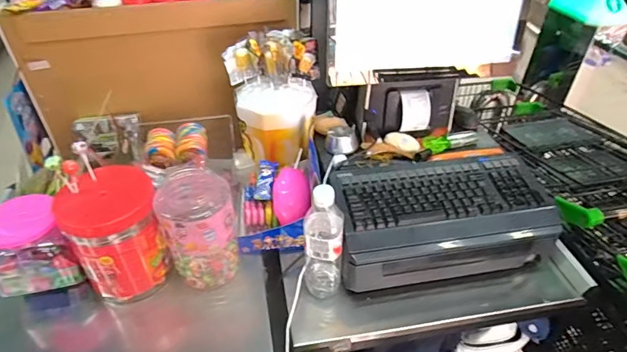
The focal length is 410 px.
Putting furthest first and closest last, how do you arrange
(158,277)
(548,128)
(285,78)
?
(548,128) > (285,78) > (158,277)

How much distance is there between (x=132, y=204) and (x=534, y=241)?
744 mm

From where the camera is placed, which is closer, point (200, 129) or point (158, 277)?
point (158, 277)

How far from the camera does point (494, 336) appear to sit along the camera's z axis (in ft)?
2.748

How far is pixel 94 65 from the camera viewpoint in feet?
2.795

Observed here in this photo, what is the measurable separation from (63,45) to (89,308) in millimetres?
513

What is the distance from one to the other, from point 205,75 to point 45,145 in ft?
1.329

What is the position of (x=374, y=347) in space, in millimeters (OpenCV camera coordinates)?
(110, 311, 748)

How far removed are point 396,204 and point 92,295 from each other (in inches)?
23.76

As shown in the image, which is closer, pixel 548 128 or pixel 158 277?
pixel 158 277

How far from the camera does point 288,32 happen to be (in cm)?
82.7

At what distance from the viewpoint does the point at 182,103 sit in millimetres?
952

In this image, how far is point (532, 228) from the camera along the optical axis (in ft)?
2.554

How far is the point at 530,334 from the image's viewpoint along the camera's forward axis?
2.783ft

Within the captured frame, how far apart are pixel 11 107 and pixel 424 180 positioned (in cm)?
83.2

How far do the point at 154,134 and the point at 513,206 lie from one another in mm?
738

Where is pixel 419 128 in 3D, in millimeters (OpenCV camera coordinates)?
(225, -100, 875)

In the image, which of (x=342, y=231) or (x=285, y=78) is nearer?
(x=342, y=231)

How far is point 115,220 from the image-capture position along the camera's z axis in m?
0.685

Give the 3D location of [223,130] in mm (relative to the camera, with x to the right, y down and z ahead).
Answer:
(-225, -114, 1035)

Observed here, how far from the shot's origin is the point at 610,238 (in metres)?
0.876

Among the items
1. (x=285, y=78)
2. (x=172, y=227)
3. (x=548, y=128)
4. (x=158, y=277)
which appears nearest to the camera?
(x=172, y=227)

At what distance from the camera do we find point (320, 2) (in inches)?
35.46
